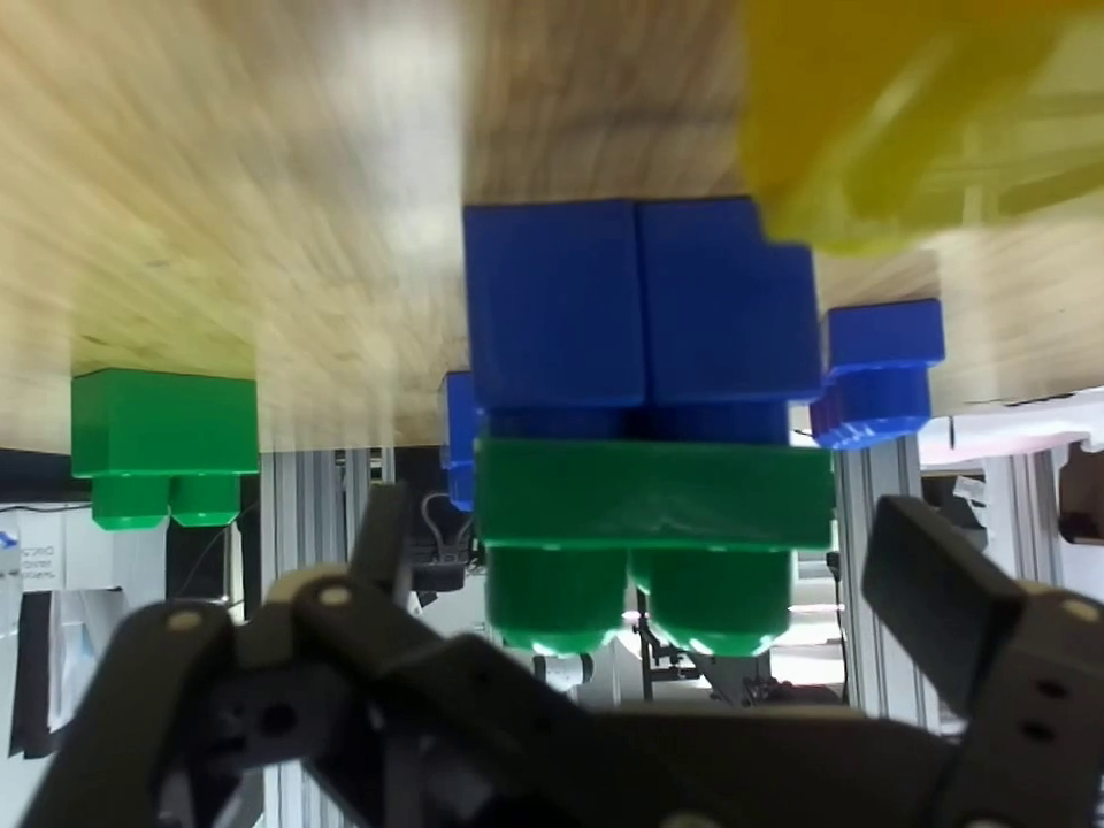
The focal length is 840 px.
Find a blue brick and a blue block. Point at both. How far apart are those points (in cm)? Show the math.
Blue brick: at (726, 283), depth ≈ 14.3 cm
Blue block: at (552, 251), depth ≈ 14.6 cm
Difference across the image ≈ 3.0 cm
Depth difference = 14.6 − 14.3 = 0.3 cm
Total distance = √(difference across the image² + depth difference²) = √(3.0² + 0.3²) = 3.0 cm
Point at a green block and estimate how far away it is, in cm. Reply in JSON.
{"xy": [163, 427], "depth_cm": 30.9}
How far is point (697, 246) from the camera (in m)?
0.144
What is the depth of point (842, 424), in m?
0.263
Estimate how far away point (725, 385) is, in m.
0.141
